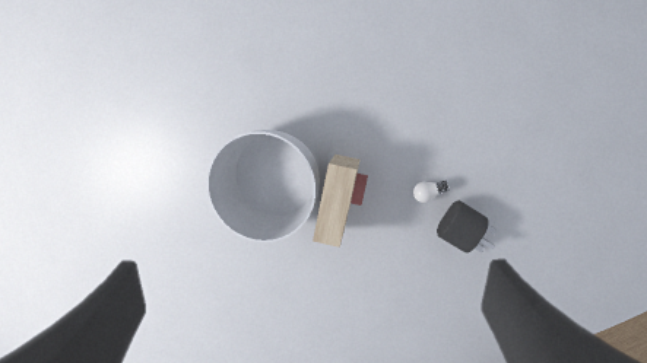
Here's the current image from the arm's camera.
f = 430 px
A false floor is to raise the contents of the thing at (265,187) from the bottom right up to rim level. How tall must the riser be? Roughly 60 mm
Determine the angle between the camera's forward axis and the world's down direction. Roughly 14 degrees
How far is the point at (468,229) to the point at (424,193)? Roughly 54 mm
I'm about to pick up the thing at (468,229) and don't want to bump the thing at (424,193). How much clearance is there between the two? Roughly 12 mm
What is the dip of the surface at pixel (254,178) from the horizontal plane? Roughly 0 degrees
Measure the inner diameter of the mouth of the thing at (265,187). Roughly 96 mm
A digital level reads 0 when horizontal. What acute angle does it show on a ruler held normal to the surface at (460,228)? Roughly 89 degrees
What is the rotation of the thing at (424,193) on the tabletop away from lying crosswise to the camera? Roughly 16 degrees
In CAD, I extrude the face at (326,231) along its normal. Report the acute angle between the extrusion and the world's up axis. Roughly 0 degrees
